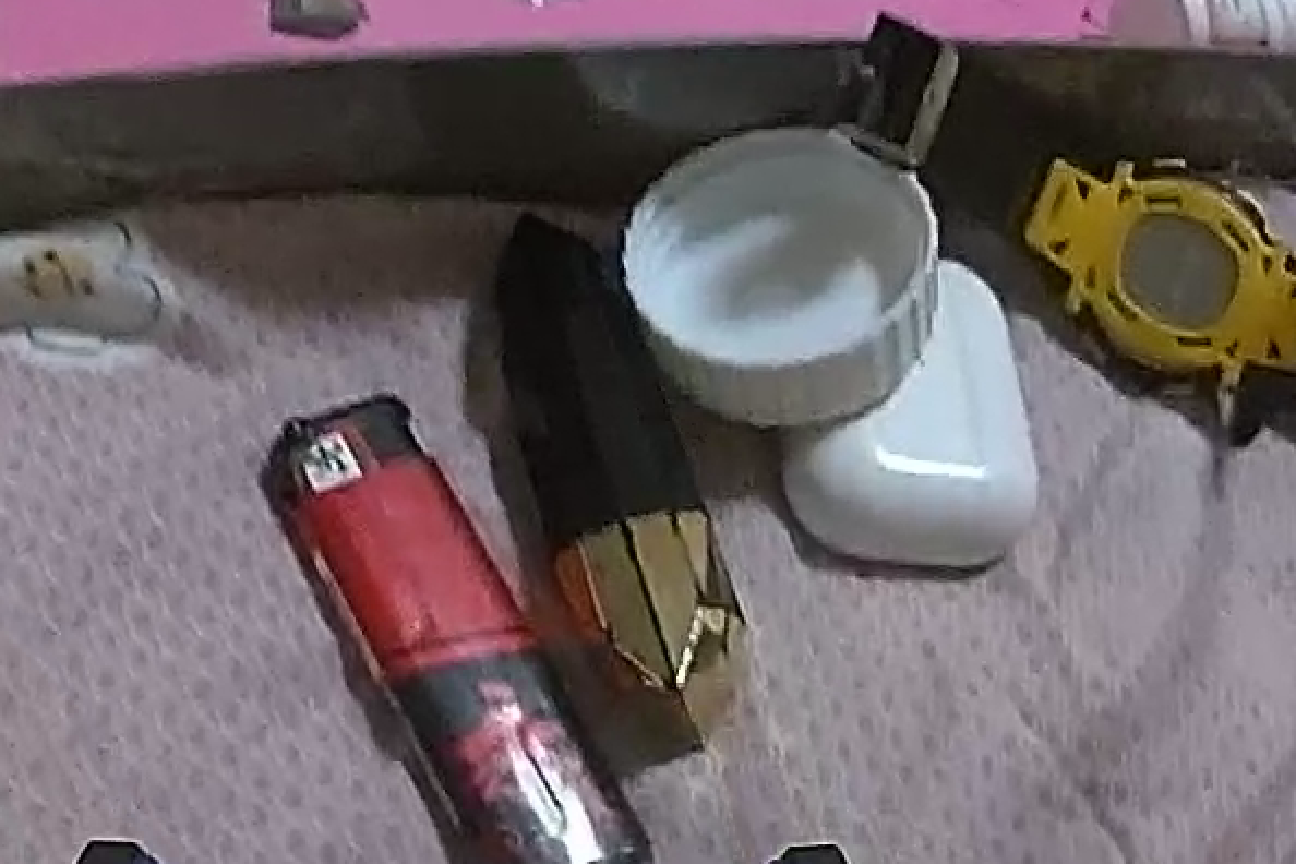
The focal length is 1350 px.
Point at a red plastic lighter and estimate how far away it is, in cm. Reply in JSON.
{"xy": [457, 657], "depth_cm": 18.3}
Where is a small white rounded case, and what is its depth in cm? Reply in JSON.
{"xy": [926, 450], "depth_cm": 20.5}
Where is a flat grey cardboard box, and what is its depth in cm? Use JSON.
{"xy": [413, 134], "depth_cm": 20.6}
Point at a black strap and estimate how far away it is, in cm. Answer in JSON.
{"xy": [1177, 286], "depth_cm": 22.7}
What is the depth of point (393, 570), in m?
0.189
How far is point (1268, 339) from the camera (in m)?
0.217
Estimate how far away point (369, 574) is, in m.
0.189
